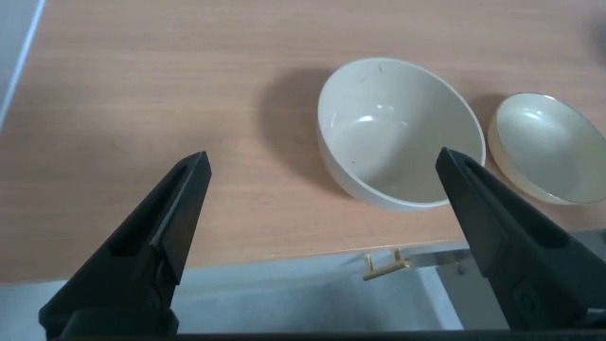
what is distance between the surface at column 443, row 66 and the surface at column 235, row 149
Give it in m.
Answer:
0.296 meters
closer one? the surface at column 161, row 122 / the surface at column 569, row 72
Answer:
the surface at column 161, row 122
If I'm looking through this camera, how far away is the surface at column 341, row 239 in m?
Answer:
0.292 meters
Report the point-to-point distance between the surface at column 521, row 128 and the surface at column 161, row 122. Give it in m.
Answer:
0.425 meters
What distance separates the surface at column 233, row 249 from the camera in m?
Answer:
0.274 meters
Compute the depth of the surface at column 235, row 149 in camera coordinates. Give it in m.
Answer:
0.307 meters
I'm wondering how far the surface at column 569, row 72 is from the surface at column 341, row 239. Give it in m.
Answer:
0.445 meters
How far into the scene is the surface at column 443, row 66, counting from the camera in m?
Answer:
0.405 meters
